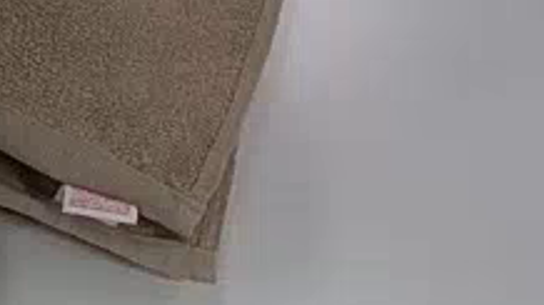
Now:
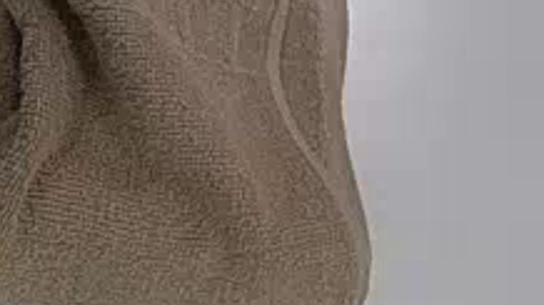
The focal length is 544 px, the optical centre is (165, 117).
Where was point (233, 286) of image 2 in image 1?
moved
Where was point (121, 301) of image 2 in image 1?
moved
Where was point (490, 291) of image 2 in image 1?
out of view
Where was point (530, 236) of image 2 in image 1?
out of view
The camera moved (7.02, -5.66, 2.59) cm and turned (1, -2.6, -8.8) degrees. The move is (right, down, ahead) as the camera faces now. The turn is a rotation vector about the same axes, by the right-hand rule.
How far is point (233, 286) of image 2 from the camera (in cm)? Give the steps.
Match in image 1: it moved, so can't triangulate
Depth ≈ 20.0 cm
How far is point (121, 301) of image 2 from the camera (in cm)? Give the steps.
Match in image 1: it moved, so can't triangulate
Depth ≈ 18.7 cm
